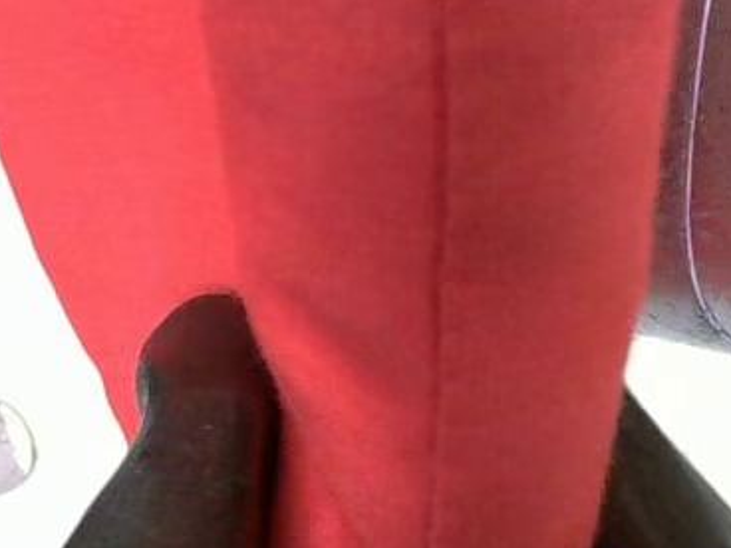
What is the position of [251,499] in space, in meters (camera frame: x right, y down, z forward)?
(-0.009, 0.017, 0.059)

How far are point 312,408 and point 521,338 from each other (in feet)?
0.055

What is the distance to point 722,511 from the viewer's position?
6.0 cm

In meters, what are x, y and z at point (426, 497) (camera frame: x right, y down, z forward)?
(0.004, 0.016, 0.056)

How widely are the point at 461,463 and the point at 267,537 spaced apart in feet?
0.055

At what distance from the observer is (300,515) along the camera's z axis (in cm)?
6.2

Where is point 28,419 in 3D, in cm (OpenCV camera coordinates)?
(-28.2, 12.2, 65.5)

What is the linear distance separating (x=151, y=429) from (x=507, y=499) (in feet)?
0.094

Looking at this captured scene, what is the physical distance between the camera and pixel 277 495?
0.064m

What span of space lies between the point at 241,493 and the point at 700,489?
1.36 inches

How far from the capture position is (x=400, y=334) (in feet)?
0.180

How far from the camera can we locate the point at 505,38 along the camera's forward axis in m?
0.058

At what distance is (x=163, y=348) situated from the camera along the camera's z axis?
0.076 m

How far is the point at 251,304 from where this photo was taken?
6.4cm

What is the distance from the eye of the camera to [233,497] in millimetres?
58

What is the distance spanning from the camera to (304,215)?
0.186ft

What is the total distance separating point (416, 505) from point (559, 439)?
0.036 ft
